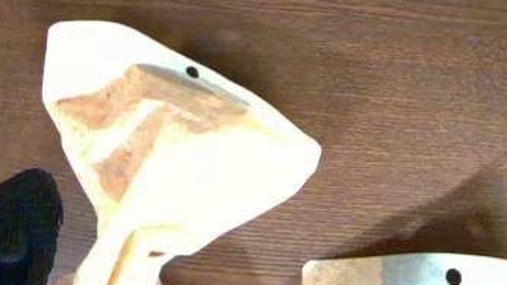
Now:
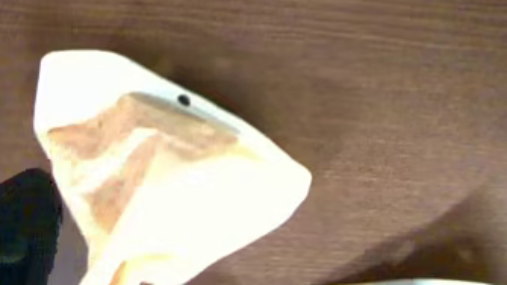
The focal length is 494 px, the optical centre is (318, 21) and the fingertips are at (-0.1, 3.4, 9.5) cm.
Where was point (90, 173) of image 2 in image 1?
[98, 143]
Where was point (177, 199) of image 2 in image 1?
[186, 170]
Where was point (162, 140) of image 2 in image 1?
[170, 111]
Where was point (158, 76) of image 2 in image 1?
[166, 48]
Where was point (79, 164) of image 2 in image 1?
[88, 134]
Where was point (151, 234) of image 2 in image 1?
[159, 204]
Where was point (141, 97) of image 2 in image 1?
[149, 69]
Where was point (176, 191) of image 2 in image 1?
[184, 162]
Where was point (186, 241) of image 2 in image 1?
[195, 212]
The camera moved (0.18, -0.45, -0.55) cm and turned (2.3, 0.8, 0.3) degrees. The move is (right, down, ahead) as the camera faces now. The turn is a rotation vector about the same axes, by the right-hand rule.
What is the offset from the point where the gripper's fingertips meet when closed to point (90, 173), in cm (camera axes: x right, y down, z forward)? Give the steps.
Same point in image 1: (98, 143)
Lens distortion: small
Corrected for the turn = (98, 143) rotated by (-2.3, -0.8, -0.3) degrees = (88, 166)
Disparity in y = 166 - 173 = -7 px, too small to triangulate
Estimated depth ~ 23.8 cm
Right of the camera = (x - centre x) * depth / focal length = (90 - 318) * 23.8 / 494 = -11.0 cm
Down from the camera = (y - centre y) * depth / focal length = (173 - 21) * 23.8 / 494 = 7.3 cm
From the fingertips = (right, down, depth) - fingertips = (-11.0, 7.3, 23.8) - (-0.1, 3.4, 9.5) = (-10.9, 3.9, 14.3) cm
Would the fingertips close on that exact spot? no
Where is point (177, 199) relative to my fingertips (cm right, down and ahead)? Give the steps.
Same point in image 1: (186, 170)
Lens distortion: small
Corrected for the turn = (186, 170) rotated by (-2.3, -0.8, -0.3) degrees = (178, 193)
Disparity in y = 193 - 199 = -6 px, too small to triangulate
Estimated depth ~ 22.9 cm
Right of the camera = (x - centre x) * depth / focal length = (177 - 318) * 22.9 / 494 = -6.5 cm
Down from the camera = (y - centre y) * depth / focal length = (199 - 21) * 22.9 / 494 = 8.3 cm
From the fingertips = (right, down, depth) - fingertips = (-6.5, 8.3, 22.9) - (-0.1, 3.4, 9.5) = (-6.4, 4.9, 13.4) cm
Would the fingertips close on that exact spot? no
